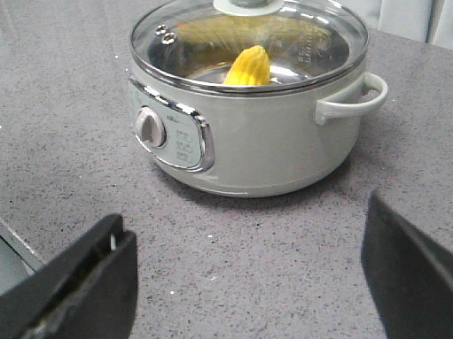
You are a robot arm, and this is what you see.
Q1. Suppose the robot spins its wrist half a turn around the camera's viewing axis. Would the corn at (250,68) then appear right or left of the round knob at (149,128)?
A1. left

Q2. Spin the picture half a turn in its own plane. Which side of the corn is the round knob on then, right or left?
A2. right

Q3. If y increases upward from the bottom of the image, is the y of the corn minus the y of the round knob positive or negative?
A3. positive

